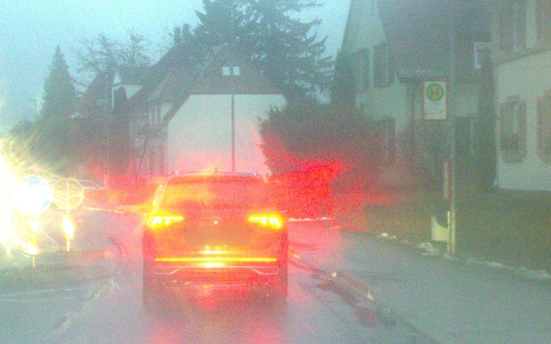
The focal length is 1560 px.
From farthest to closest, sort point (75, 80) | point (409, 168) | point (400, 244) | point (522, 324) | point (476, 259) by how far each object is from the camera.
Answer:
point (409, 168) > point (400, 244) > point (476, 259) > point (75, 80) > point (522, 324)

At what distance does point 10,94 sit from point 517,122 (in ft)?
72.7

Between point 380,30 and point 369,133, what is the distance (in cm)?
854

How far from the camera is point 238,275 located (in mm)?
18314

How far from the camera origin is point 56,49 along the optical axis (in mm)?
23709

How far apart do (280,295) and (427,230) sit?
1462 centimetres

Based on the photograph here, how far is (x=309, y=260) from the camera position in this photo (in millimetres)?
18412

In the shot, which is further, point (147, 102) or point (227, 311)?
point (147, 102)

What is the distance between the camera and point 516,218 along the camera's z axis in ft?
78.9

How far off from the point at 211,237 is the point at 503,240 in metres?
8.17

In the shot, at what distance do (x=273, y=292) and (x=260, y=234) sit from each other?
2.31ft

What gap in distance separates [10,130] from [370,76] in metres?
39.5

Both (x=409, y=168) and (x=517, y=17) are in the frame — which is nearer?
(x=517, y=17)

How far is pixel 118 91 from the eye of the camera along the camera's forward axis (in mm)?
23852

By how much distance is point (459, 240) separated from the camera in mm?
29216

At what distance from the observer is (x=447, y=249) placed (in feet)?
96.2

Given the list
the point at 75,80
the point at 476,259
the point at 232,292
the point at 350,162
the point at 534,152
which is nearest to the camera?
the point at 232,292

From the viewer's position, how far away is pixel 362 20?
204 feet

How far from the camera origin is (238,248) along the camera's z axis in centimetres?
1841

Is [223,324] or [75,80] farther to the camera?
[75,80]

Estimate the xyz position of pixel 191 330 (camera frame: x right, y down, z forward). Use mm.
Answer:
(-988, 1854, 18380)

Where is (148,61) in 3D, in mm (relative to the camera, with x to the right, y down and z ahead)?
(-1940, -1676, 23940)

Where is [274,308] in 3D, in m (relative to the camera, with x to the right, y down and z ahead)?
(-0.01, 1.60, 18.33)
